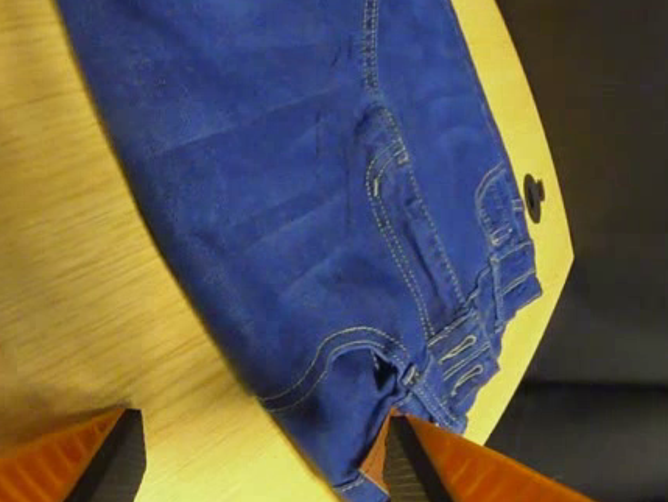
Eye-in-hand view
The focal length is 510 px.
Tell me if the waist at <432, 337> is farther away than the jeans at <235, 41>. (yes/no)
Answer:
Yes
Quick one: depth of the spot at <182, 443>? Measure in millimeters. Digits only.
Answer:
153
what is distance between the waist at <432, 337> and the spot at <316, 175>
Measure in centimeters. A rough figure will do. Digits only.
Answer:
11
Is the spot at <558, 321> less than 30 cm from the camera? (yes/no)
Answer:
No
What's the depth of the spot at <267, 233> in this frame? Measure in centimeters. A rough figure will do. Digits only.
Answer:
19
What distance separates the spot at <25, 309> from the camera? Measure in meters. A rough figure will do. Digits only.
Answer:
0.12
